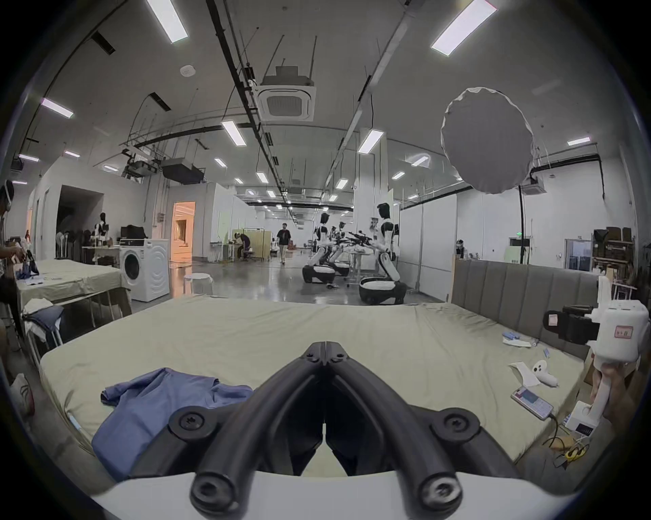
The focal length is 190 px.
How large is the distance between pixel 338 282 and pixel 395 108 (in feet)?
17.798

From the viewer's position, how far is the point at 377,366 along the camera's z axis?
531 mm

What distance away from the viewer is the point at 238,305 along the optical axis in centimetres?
103.0

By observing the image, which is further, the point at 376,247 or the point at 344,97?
the point at 344,97

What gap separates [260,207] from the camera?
7971 millimetres

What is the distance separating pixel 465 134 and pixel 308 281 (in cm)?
374.3

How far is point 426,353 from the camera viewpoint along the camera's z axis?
0.587 metres

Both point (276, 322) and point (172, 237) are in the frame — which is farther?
point (172, 237)

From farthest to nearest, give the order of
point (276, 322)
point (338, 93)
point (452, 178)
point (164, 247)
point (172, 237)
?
point (452, 178)
point (172, 237)
point (338, 93)
point (164, 247)
point (276, 322)

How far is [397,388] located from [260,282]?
4.165 metres

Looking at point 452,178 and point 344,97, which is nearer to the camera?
point 344,97

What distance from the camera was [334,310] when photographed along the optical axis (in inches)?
42.84

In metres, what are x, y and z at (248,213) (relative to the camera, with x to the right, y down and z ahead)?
(-3.408, -2.106, 7.954)

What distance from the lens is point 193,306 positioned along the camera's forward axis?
0.912m

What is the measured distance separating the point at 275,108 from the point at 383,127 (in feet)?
15.112

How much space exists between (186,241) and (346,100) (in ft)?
25.355

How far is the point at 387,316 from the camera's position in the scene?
101.1 cm

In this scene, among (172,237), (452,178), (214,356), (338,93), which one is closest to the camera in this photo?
(214,356)

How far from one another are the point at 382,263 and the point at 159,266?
3.321m

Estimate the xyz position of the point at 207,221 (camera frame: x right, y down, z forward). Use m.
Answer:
(-4.511, -1.493, 6.406)

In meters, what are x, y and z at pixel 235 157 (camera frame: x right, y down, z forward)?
(-4.076, -4.684, 7.347)

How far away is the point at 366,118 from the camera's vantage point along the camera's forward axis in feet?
17.042

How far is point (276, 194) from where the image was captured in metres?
8.460
